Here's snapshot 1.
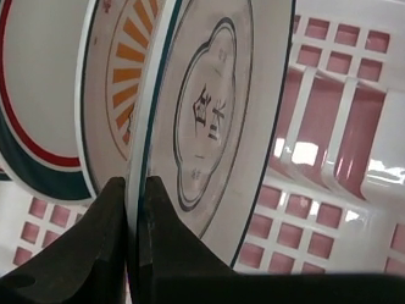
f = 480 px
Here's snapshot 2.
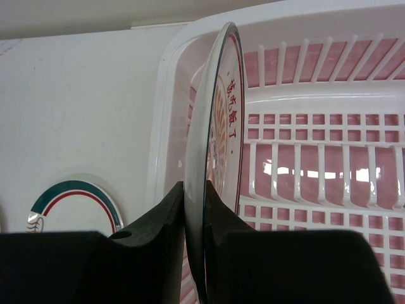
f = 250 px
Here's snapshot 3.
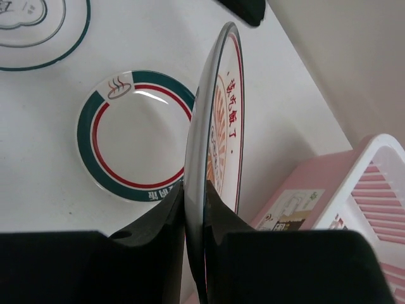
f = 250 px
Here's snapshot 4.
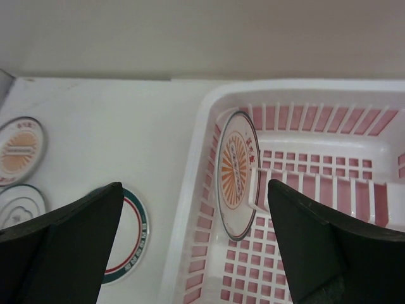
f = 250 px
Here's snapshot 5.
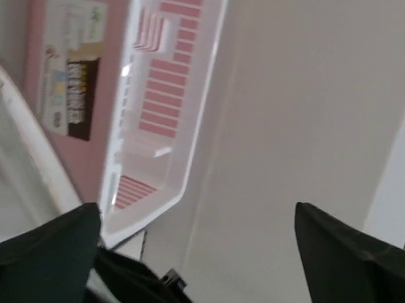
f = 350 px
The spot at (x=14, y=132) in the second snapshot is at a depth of 17.5 inches.
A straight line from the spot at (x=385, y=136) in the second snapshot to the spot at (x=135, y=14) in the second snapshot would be 15.6 inches long.
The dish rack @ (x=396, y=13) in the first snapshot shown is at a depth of 12.7 inches.
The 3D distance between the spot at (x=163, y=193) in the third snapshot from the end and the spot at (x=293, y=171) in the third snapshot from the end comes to 9.4 inches.
